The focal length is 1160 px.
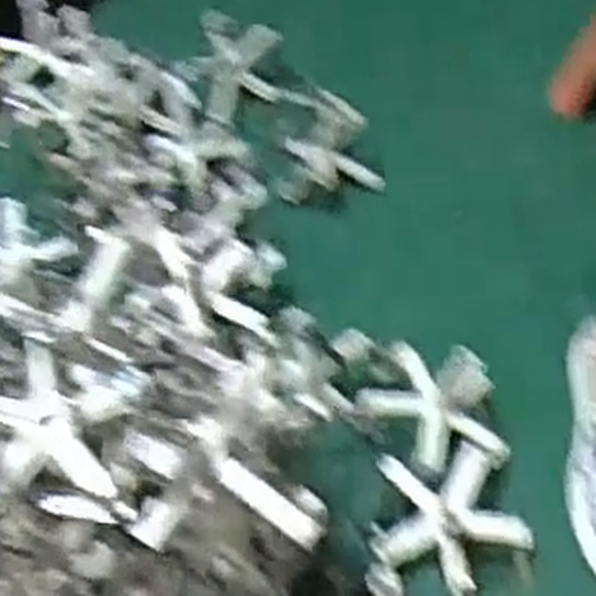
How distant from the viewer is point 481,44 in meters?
1.627

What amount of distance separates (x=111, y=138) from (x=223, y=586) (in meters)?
0.499

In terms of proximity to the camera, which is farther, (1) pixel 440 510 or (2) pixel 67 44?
(2) pixel 67 44

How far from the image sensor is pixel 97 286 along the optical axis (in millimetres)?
729

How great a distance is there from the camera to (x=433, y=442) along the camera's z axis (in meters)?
0.908

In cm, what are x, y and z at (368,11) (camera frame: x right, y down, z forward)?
(9.7, -39.5, 160.0)

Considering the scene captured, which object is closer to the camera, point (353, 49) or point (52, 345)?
point (52, 345)

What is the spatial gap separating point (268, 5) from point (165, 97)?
1.752 ft

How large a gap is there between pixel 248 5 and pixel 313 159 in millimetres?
546

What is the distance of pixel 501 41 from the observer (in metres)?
1.625

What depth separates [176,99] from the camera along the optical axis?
1.079 metres

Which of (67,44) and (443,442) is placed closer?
(443,442)

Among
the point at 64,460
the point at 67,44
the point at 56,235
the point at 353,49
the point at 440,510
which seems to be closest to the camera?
the point at 64,460

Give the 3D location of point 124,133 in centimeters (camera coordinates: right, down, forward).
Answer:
(-16.8, -15.9, 111.2)

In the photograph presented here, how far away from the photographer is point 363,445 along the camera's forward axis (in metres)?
0.970

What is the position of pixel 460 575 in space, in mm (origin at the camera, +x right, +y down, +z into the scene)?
(116, 200, 862)

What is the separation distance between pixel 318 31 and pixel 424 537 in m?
0.901

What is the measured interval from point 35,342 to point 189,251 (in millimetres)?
393

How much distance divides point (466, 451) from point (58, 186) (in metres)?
0.444

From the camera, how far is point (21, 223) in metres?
1.022

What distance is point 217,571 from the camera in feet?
2.318

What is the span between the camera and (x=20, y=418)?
60.8cm

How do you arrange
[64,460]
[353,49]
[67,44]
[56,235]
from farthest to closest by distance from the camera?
1. [353,49]
2. [67,44]
3. [56,235]
4. [64,460]
